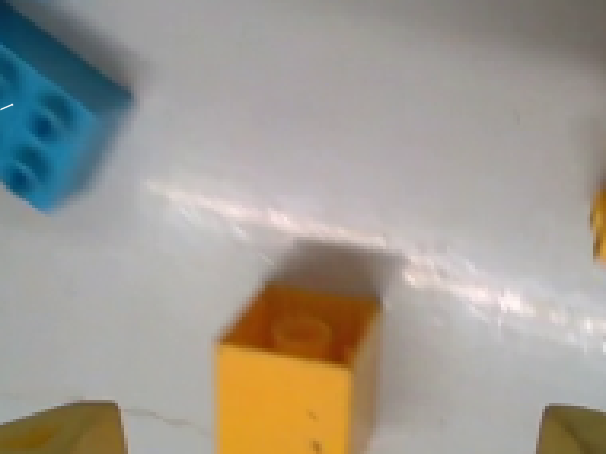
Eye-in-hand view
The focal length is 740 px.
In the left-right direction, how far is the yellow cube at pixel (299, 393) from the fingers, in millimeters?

left by 7

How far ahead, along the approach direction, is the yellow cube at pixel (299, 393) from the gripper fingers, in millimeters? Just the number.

53

